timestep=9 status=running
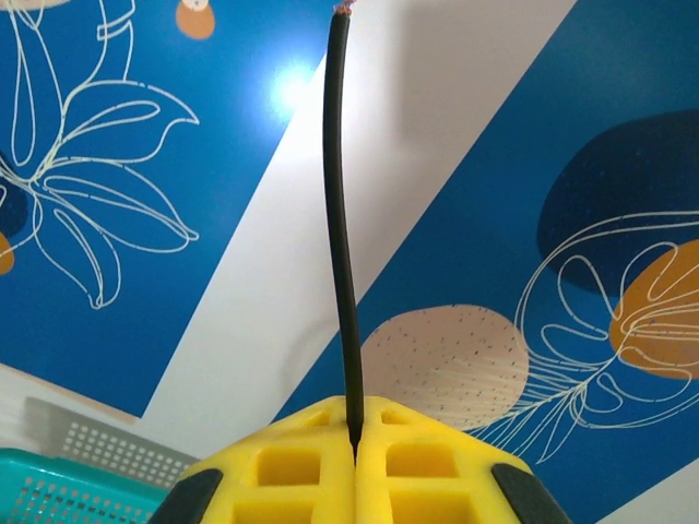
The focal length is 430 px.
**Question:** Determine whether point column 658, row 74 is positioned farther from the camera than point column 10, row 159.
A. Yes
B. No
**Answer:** B

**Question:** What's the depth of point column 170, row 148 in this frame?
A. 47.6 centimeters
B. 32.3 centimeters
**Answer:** B

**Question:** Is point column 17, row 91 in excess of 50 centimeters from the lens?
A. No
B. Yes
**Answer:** A

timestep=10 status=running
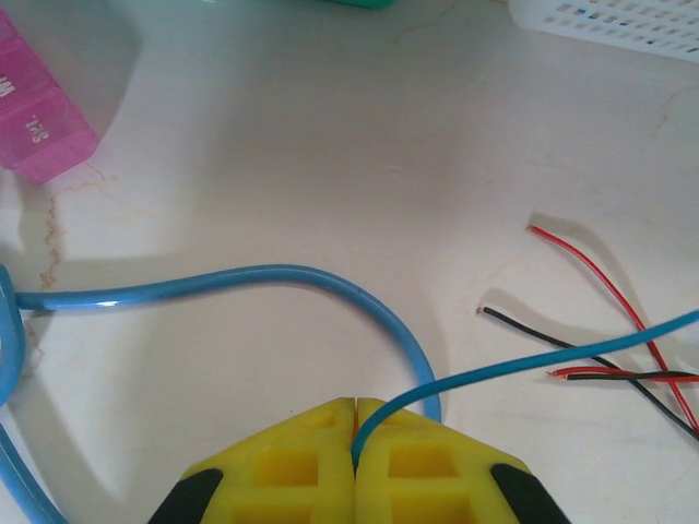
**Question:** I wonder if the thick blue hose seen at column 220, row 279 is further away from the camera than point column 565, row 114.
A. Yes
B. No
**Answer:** B

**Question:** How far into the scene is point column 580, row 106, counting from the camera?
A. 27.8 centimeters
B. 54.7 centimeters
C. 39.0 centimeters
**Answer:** A

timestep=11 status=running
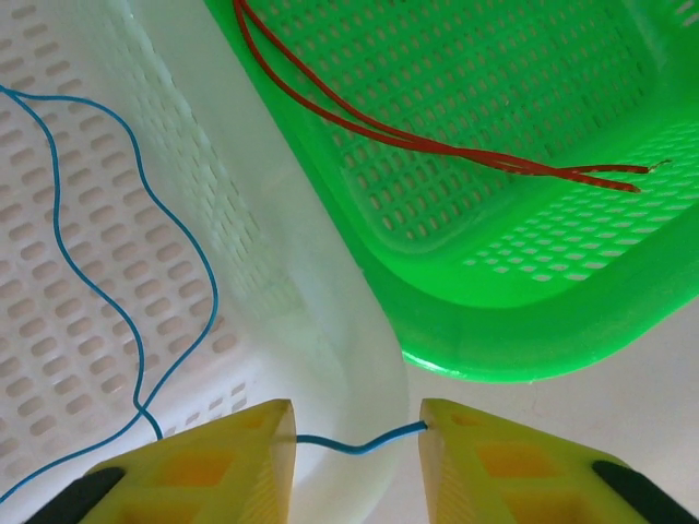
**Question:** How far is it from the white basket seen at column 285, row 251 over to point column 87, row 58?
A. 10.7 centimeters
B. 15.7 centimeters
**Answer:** B

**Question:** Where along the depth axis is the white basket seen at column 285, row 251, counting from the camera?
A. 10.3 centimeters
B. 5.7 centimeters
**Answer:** A

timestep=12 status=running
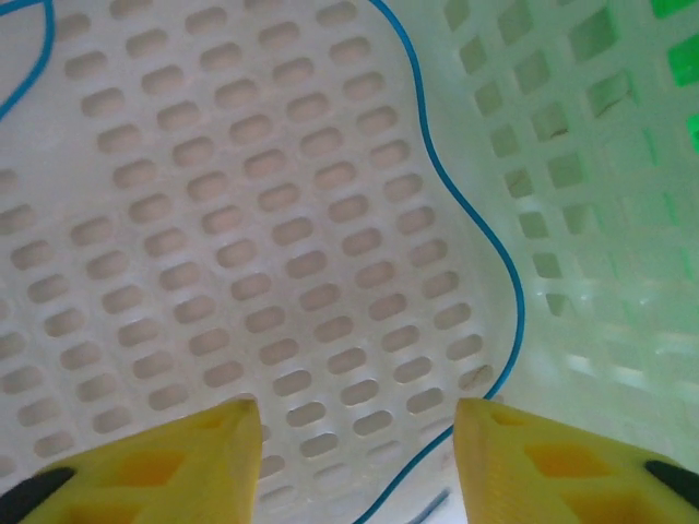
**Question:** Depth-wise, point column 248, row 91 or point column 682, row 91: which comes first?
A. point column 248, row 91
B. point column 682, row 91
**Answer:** B

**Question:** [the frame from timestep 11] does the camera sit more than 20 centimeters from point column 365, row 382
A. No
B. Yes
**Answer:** A

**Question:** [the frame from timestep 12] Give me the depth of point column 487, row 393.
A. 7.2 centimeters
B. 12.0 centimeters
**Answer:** B

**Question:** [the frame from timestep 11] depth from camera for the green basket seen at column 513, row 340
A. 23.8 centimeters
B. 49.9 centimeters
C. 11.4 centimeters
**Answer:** C

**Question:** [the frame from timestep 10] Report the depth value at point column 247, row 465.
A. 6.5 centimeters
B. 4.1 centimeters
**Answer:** A

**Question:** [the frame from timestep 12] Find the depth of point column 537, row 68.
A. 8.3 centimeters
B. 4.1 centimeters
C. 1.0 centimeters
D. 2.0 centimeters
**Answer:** A

